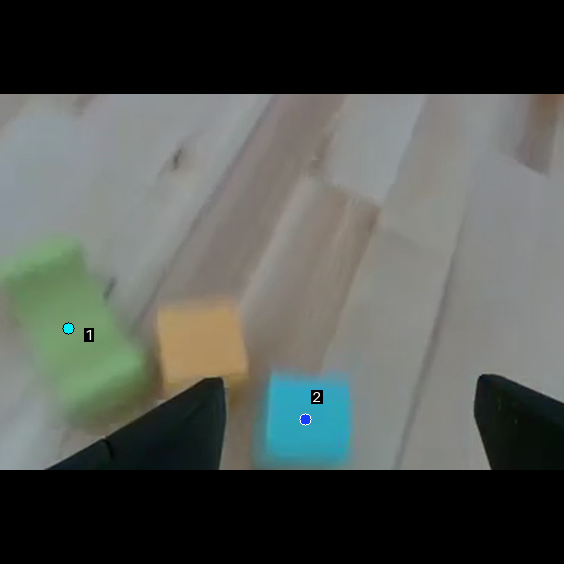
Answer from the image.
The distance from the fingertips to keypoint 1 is 4.7 in.
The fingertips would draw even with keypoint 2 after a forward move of 1.9 in.
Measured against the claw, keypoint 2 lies left.
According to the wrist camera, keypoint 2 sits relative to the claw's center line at 1.4 in down.
